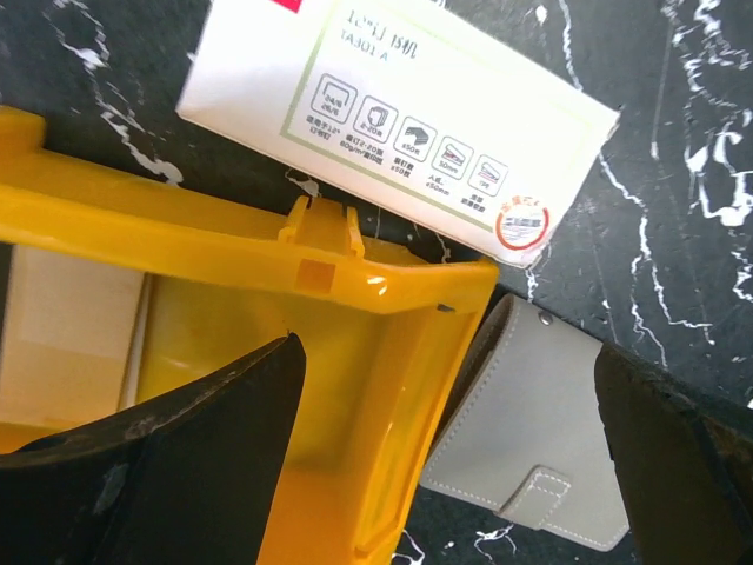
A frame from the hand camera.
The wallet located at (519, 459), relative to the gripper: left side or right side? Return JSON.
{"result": "right"}
